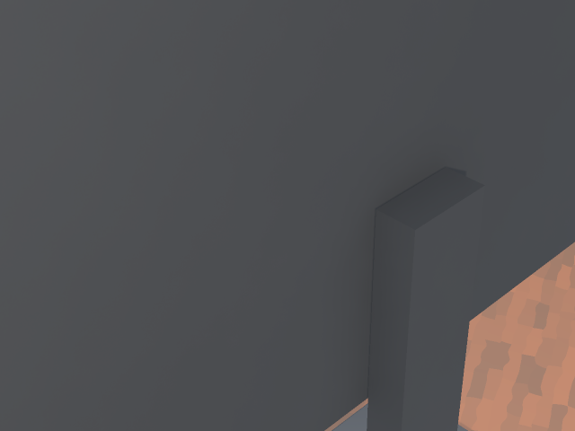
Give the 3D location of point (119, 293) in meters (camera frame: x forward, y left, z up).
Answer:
(0.403, 0.066, -0.030)

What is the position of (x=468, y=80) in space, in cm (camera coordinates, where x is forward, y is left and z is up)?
(52.1, -9.2, 6.9)

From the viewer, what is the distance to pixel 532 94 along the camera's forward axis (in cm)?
57.5

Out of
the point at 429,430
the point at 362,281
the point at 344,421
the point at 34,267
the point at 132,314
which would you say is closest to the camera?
the point at 34,267

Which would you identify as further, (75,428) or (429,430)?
(429,430)

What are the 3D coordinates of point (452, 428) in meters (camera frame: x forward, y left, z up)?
(0.617, -0.099, -0.128)

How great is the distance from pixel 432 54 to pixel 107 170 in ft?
0.62

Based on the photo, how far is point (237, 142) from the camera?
1.364ft

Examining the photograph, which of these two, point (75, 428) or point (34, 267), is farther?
point (75, 428)

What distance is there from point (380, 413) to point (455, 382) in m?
0.05

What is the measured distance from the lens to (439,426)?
60.3cm

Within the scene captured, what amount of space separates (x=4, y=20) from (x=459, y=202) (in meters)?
0.27

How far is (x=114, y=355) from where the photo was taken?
0.41 metres

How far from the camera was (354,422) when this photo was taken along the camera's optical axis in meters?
0.76

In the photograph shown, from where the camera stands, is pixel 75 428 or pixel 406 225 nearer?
pixel 75 428

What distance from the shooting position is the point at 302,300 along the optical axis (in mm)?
495

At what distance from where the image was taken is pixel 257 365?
1.610ft

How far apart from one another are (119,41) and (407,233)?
0.648 ft

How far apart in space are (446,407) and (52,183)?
0.32m

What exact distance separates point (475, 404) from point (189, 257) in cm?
42.4

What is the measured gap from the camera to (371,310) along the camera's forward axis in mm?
546

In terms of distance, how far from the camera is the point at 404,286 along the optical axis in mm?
515

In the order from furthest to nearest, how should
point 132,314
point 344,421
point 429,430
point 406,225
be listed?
point 344,421 → point 429,430 → point 406,225 → point 132,314
